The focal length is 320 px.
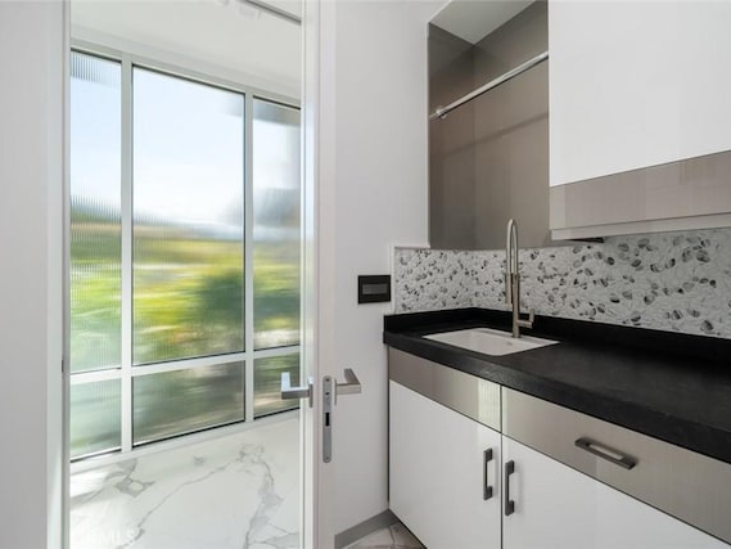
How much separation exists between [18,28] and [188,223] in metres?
1.60

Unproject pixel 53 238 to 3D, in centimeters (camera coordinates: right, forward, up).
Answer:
(-77, 83, 9)

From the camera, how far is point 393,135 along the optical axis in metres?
1.57

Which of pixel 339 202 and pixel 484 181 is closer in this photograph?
pixel 339 202

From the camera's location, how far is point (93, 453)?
81.0 inches

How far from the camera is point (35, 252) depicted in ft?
2.58

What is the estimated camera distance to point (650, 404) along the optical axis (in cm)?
66

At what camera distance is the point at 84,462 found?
201cm

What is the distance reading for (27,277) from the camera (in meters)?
0.78

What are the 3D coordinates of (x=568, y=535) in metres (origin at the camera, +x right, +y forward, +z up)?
(0.53, 0.80, -0.68)

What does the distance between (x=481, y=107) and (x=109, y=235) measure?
2.42 m

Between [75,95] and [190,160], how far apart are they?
652 millimetres

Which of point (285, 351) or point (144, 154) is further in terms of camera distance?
point (285, 351)

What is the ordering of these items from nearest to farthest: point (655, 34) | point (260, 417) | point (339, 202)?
point (655, 34) < point (339, 202) < point (260, 417)

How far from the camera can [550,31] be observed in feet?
3.58

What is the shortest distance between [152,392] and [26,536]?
5.30 ft

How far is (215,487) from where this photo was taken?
1839mm

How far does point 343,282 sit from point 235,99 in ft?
6.30

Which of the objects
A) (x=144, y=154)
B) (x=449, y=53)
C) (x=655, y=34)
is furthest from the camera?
(x=144, y=154)

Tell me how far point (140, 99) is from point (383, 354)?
229 cm

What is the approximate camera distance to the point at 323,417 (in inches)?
24.1

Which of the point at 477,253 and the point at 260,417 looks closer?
the point at 477,253

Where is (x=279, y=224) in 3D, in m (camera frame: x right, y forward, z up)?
(-0.68, 2.58, 0.40)
